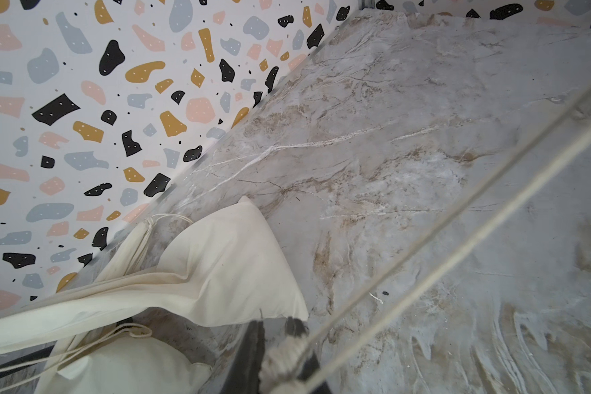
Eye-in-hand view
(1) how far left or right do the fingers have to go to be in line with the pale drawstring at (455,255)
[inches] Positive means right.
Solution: 8.0
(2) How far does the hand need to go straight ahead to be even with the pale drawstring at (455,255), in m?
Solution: 0.139
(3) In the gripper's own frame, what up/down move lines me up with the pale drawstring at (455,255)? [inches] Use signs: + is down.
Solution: 3.0
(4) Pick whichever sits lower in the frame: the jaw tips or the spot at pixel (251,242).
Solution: the jaw tips
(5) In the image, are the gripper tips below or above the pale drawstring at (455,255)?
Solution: below
